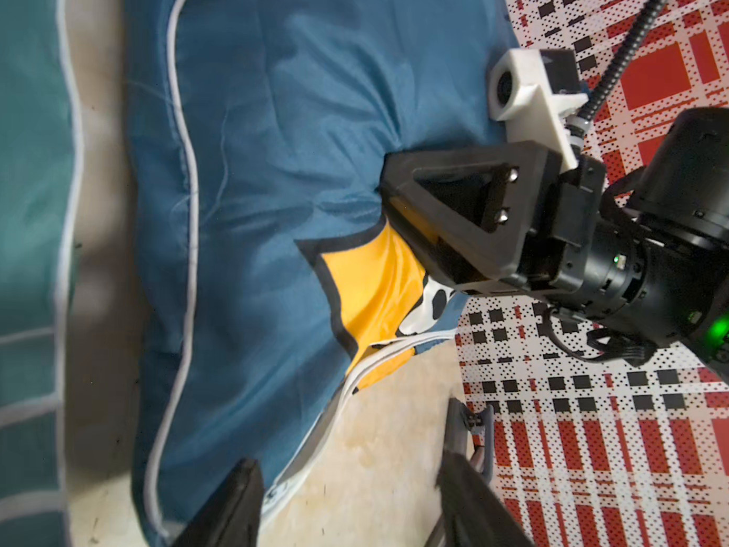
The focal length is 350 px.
Depth estimate for the spot at (169,325), please. Measure in cm.

11.9 cm

Which one is closer up, the spot at (282,493) or the spot at (627,222)?

the spot at (282,493)

What's the depth to the spot at (511,450)? Measure in cm.

60.1 cm

depth of the spot at (467,479)
Measure in cm.

8.1 cm

Now determine: the spot at (488,310) or the spot at (37,307), which is farther from the camera?

the spot at (488,310)

dist the spot at (467,479) to the spot at (488,310)? Measure in cm.

58.3 cm

Distance, the spot at (169,325) to the spot at (37,307)? Measure in cm.

3.8 cm

